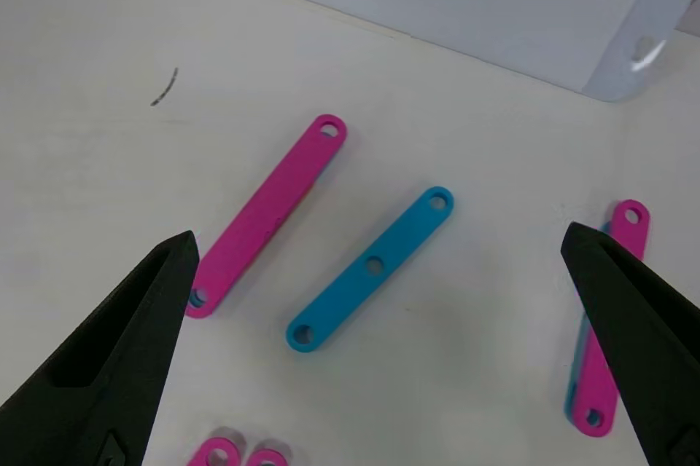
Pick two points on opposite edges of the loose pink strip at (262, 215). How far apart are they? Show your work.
Physical span ~ 2.1 cm
Edge pixels: (246, 203), (278, 228)
Span in the image = sqrt((278 - 246)**2 + (228 - 203)**2) = 41 px
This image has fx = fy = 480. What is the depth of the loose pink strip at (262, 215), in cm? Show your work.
Depth = focal length * physical span / span in the image = 480 * 2.1 / 41 = 24.6 cm
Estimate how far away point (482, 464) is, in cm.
23.1
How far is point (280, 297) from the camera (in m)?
0.24
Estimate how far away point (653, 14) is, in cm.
26.4
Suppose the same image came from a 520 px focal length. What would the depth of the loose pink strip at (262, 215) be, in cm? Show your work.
Depth = focal length * physical span / span in the image = 520 * 2.1 / 41 = 26.6 cm
